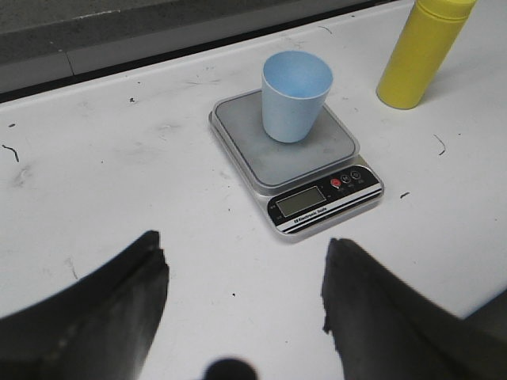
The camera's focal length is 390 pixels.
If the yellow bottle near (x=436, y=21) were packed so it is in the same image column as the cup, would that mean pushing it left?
Yes
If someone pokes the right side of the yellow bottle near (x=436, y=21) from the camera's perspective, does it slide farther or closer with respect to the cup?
Closer
